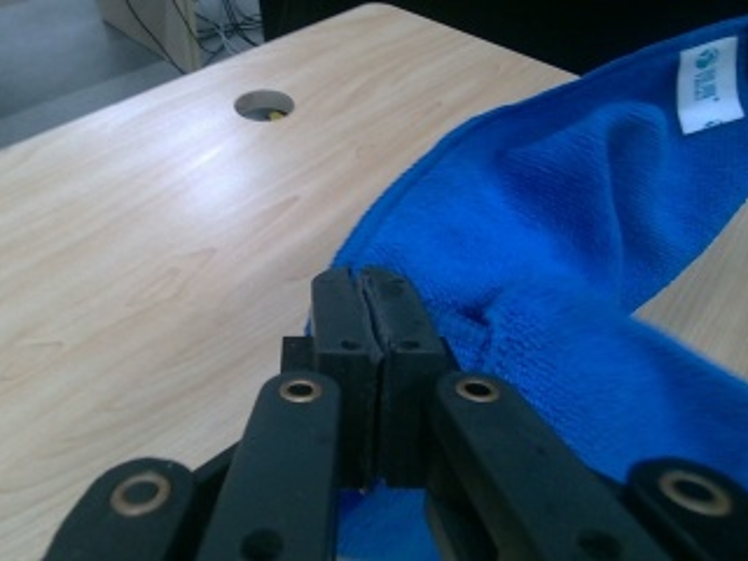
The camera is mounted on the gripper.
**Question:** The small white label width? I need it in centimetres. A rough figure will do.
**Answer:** 2

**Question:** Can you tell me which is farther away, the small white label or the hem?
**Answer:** small white label

